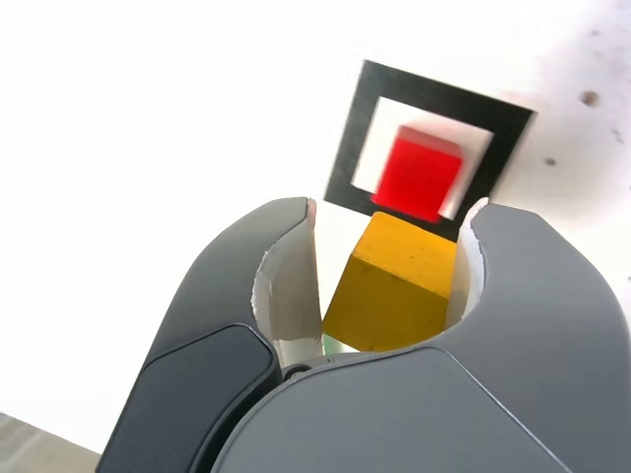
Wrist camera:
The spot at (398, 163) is 4 centimetres above the table.
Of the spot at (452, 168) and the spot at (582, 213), the spot at (452, 168) is higher.
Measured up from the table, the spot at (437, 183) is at 4 centimetres.
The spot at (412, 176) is 4 centimetres above the table.
